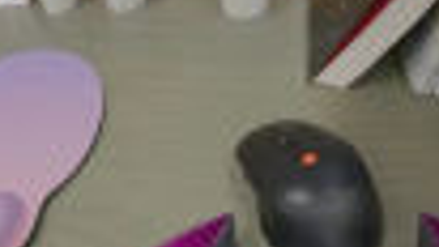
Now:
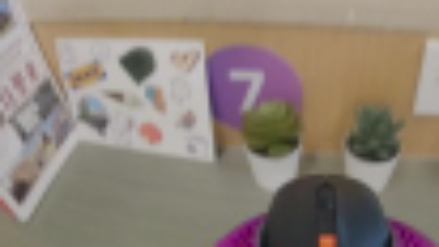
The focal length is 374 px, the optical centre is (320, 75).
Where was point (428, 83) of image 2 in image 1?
out of view
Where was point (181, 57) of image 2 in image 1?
out of view
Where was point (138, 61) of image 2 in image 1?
out of view
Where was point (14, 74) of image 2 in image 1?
out of view
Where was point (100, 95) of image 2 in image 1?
out of view
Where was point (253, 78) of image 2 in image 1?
out of view
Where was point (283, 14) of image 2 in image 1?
out of view
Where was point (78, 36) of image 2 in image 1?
out of view
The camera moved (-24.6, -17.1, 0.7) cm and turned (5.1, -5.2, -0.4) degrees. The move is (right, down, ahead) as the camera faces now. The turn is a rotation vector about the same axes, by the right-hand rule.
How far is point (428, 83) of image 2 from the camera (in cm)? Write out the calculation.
In image 1: out of view, so can't triangulate
Depth ≈ 37.4 cm
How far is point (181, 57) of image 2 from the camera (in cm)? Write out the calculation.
In image 1: out of view, so can't triangulate
Depth ≈ 37.9 cm
